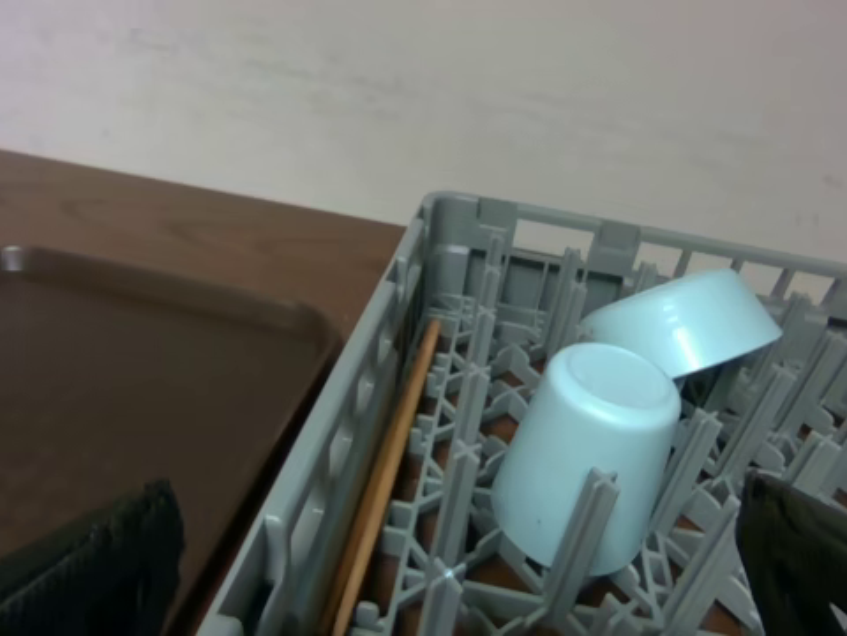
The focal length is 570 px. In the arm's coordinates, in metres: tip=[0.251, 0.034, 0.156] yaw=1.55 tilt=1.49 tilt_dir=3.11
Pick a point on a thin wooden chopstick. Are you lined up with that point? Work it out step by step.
Thin wooden chopstick: pixel (378, 488)
Spot straight below the gripper: below the image
Error right in the image ~ -0.019 m
Error up in the image ~ 0.141 m
Image right, in the arm's axes = (cos(yaw), sin(yaw)) = (cos(1.55), sin(1.55)) = (0.021, 1.000)
Image up, in the arm's axes = (-sin(yaw), cos(yaw)) = (-1.000, 0.021)
Move = error right * image right + error up * image up = -0.019 * (0.021, 1.000) + 0.141 * (-1.000, 0.021) = (-0.141, -0.016) m
Goal = tip + move = (0.251, 0.034) + (-0.141, -0.016) = (0.110, 0.018) m
Length of the move = sqrt((-0.141)**2 + (-0.016)**2) = 0.142 m
Lined up (within 0.02 m)? 0.142 >= 0.02, so no
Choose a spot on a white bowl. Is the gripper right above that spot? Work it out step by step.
White bowl: pixel (692, 324)
Spot straight below the gripper: below the image
Error right in the image ~ 0.135 m
Error up in the image ~ 0.194 m
Image right, in the arm's axes = (cos(yaw), sin(yaw)) = (cos(1.55), sin(1.55)) = (0.021, 1.000)
Image up, in the arm's axes = (-sin(yaw), cos(yaw)) = (-1.000, 0.021)
Move = error right * image right + error up * image up = 0.135 * (0.021, 1.000) + 0.194 * (-1.000, 0.021) = (-0.191, 0.139) m
Goal = tip + move = (0.251, 0.034) + (-0.191, 0.139) = (0.060, 0.173) m
Length of the move = sqrt((-0.191)**2 + 0.139**2) = 0.236 m
Lined up (within 0.02 m)? 0.236 >= 0.02, so no
